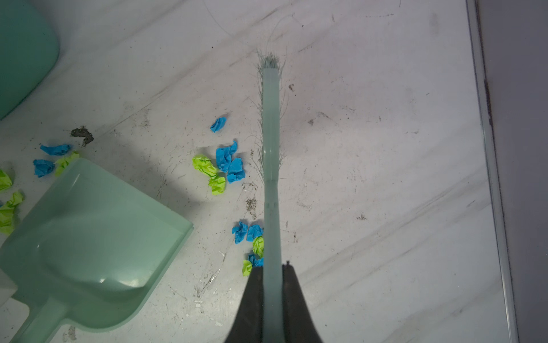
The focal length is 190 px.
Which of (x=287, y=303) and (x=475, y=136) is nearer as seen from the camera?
(x=287, y=303)

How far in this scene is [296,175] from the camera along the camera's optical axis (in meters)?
0.274

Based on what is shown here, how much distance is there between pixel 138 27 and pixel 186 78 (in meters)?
0.102

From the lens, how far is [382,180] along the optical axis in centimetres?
27.7

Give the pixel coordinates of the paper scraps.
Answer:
(227, 166)

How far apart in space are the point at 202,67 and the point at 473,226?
44.7cm

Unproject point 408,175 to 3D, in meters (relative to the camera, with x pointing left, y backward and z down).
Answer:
(-0.200, -0.278, 0.014)

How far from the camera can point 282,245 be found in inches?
10.49

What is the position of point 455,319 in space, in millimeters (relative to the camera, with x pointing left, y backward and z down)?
(-256, -265, 199)

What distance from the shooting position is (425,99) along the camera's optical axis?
0.288 metres

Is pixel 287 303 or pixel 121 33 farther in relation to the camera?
pixel 121 33

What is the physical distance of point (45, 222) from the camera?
8.47 inches

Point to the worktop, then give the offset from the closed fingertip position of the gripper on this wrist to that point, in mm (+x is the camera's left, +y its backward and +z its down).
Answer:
(385, 154), offset (-169, -185, -66)

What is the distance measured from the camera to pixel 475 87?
292mm

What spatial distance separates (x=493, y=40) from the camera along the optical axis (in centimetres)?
32.9

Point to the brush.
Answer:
[271,133]

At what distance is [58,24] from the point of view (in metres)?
0.279

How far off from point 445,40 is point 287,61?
0.247 metres

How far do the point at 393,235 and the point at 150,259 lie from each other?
1.066 feet
